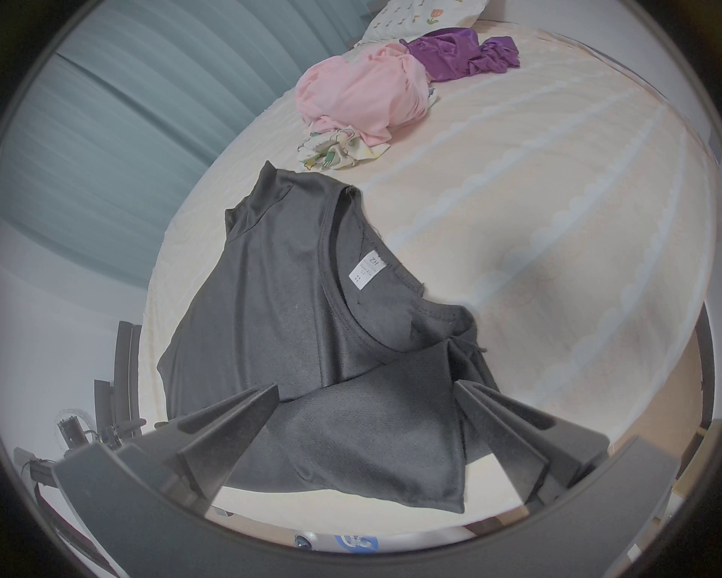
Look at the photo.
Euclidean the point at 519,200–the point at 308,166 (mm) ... 272
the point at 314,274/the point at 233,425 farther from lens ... point at 314,274
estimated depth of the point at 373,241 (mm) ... 173
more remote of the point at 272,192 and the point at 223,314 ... point at 272,192
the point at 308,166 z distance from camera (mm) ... 258
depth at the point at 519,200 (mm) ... 124
